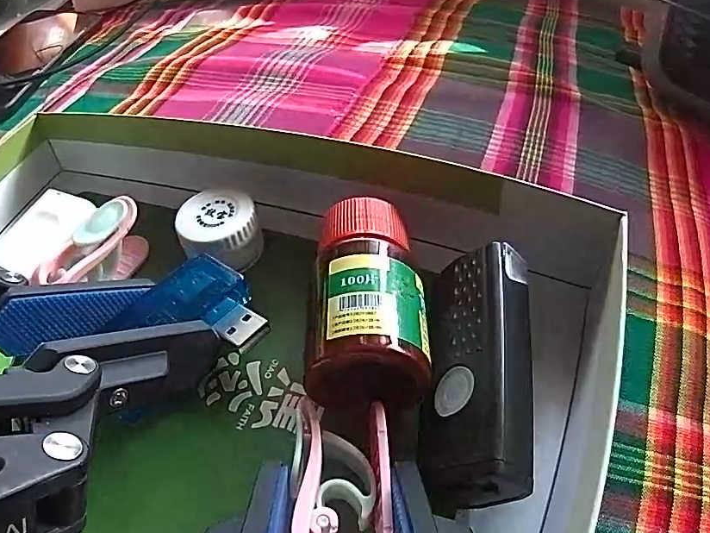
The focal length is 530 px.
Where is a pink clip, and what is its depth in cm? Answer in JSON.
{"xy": [314, 523], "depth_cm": 11.0}
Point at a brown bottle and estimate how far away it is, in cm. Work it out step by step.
Pixel: (366, 317)
Edge pixels: (310, 303), (425, 303)
Apparent size = 425 - 310 = 115 px
True size ≈ 2.8 cm
Distance = focal length · true size / apparent size = 530 · 2.8 / 115 = 12.9 cm
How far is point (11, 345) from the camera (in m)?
0.12
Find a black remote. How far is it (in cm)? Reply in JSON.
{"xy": [476, 442], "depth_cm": 11.2}
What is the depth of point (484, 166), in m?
0.20
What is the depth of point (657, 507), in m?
0.12
